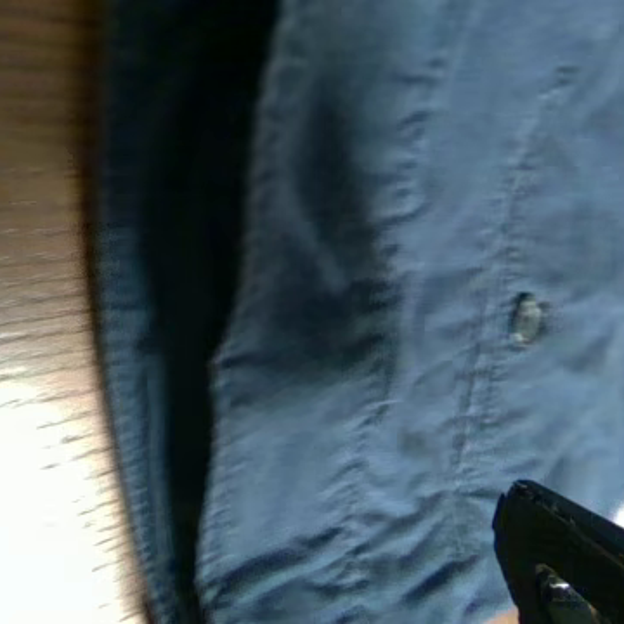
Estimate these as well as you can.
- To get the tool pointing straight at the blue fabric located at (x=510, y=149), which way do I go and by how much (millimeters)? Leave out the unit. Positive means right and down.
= (+69, -47)
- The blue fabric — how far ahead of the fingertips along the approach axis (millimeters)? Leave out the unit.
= 72
